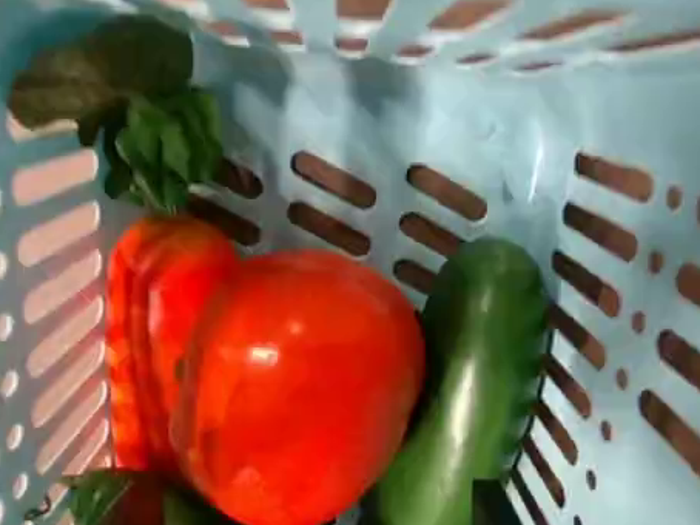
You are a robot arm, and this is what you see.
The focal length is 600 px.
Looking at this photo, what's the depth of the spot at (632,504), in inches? 6.0 inches
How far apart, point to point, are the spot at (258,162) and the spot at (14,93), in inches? 3.4 inches
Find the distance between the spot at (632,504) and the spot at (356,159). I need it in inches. 5.4 inches
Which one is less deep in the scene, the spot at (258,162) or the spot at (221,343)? the spot at (221,343)
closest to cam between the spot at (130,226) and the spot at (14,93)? the spot at (14,93)
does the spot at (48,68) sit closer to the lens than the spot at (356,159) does yes
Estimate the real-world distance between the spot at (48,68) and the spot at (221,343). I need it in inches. 3.1 inches
